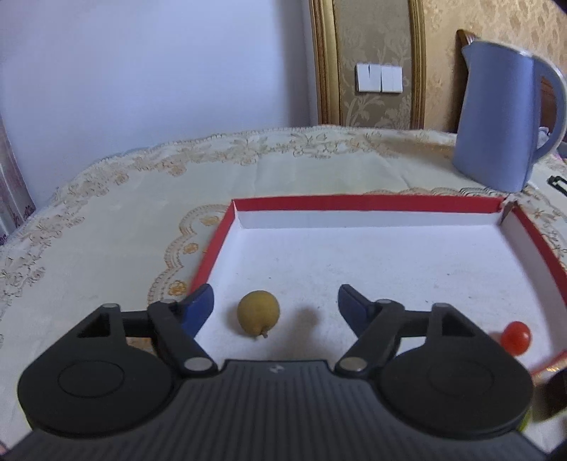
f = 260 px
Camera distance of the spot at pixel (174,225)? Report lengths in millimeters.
289 millimeters

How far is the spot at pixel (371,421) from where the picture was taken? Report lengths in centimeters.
4.0 centimeters

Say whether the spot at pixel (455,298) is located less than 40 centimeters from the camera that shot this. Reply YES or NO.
YES

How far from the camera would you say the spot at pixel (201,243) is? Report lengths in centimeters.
25.7 centimeters

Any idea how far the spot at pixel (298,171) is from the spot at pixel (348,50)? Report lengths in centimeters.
54.8 centimeters

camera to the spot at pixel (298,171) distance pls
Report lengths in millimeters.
370 millimeters

